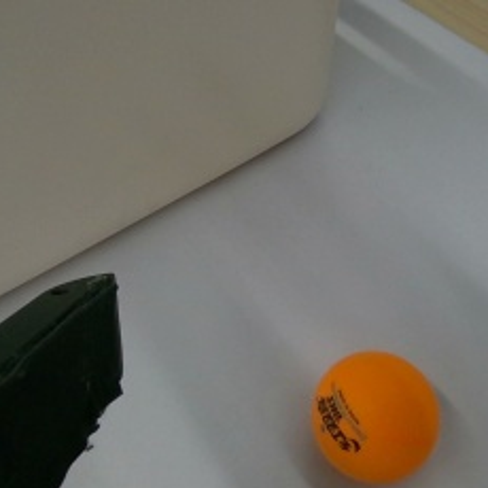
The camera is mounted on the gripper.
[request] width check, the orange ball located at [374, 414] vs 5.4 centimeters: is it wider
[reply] No
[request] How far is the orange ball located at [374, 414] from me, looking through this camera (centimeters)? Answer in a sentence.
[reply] Relative to the camera, the orange ball located at [374, 414] sits at a depth of 13.2 centimeters.
